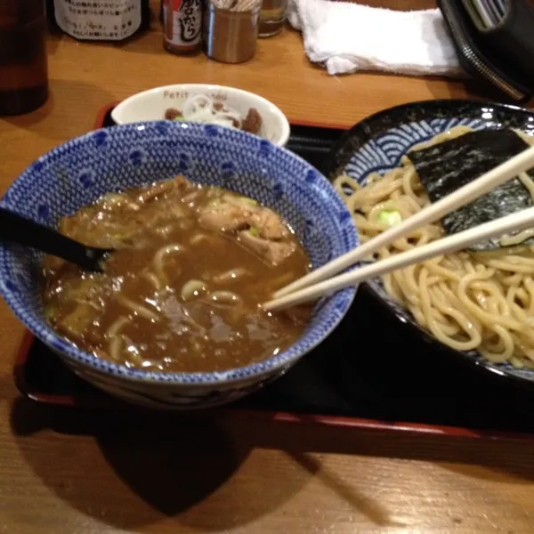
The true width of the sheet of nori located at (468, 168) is 8 cm.
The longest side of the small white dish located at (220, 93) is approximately 10 cm.
